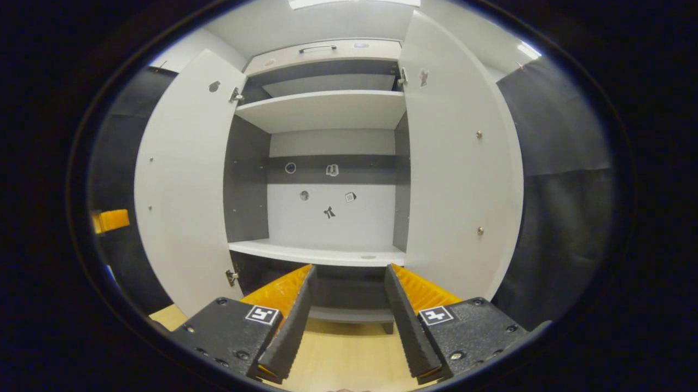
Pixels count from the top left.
(1) How far is the back panel at x=332, y=211 from where the picture was taken? Reply in plain English.
Solution: The distance between the lens and the back panel at x=332, y=211 is 14.3 inches.
(2) What is the depth value of pixel x=471, y=263? Reply in plain English.
Solution: Pixel x=471, y=263 lies at roughly 2.7 inches from the camera.
(3) Checking: how far is pixel x=287, y=191 from my camera right now? Reply in plain English.
Solution: From the lens, pixel x=287, y=191 is about 14.6 inches away.
(4) Depth to pixel x=424, y=214, please. Reply in plain English.
Solution: The camera depth at pixel x=424, y=214 is 5.8 inches.
(5) Estimate the camera's range to pixel x=221, y=190. Reply in plain English.
Solution: Pixel x=221, y=190 lies at roughly 8.9 inches from the camera.
(6) Estimate the camera's range to pixel x=286, y=221. Reply in plain English.
Solution: From the lens, pixel x=286, y=221 is about 14.8 inches away.
